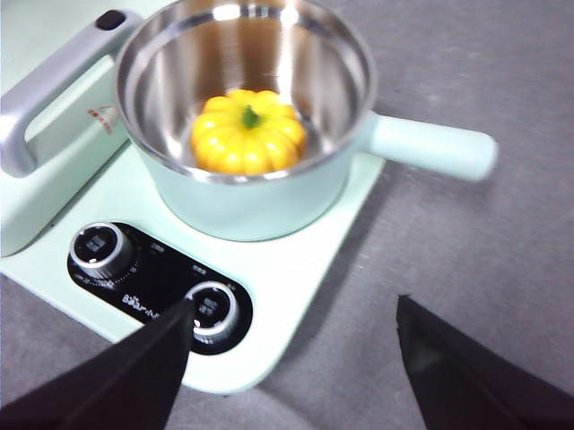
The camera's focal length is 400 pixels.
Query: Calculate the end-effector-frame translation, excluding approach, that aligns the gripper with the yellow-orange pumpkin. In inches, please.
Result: 1.2 in left / 1.0 in up
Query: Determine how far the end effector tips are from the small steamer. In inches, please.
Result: 4.5 in
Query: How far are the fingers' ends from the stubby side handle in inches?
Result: 7.0 in
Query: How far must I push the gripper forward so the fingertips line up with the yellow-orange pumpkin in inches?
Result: 6.5 in
